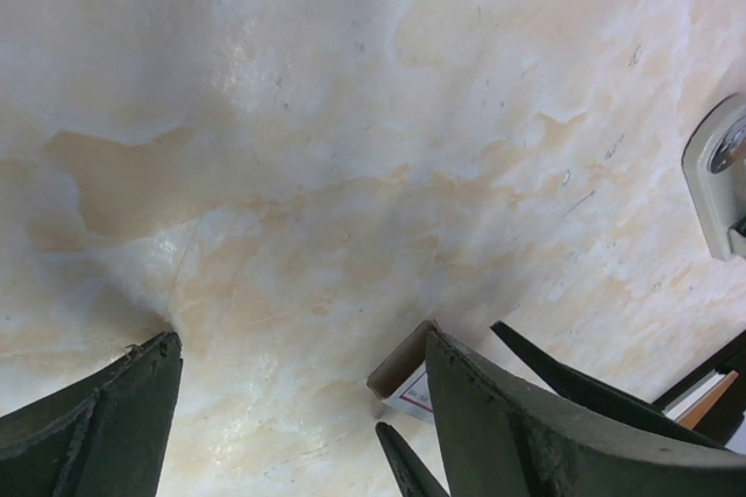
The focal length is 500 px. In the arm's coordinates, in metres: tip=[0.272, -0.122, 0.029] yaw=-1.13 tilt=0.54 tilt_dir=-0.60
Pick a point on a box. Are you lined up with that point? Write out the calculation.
Box: pixel (397, 378)
Going straight down, the gripper lands at: (273, 307)
Gap right in the image ≈ 0.055 m
Gap up in the image ≈ -0.056 m
Image right, in the arm's axes = (cos(yaw), sin(yaw)) = (cos(-1.13), sin(-1.13)) = (0.427, -0.904)
Image up, in the arm's axes = (-sin(yaw), cos(yaw)) = (0.904, 0.427)
Move = gap right × image right + gap up × image up = 0.055 × (0.427, -0.904) + (-0.056) × (0.904, 0.427) = (-0.027, -0.074) m
New position = tip + move = (0.272, -0.122) + (-0.027, -0.074) = (0.245, -0.196) m
Length of the move = √((-0.027)² + (-0.074)²) = 0.079 m
Lined up (within 0.02 m)? 0.079 ≥ 0.02, so no
